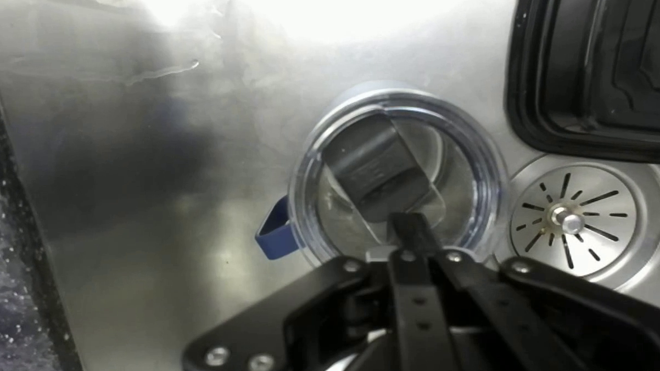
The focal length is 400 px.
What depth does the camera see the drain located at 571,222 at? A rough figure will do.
28 centimetres
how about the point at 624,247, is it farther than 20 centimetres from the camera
Yes
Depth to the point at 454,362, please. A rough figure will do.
7 centimetres
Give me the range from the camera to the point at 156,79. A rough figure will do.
26 centimetres
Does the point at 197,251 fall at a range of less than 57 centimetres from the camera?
Yes
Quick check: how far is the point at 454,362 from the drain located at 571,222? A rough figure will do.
25 centimetres
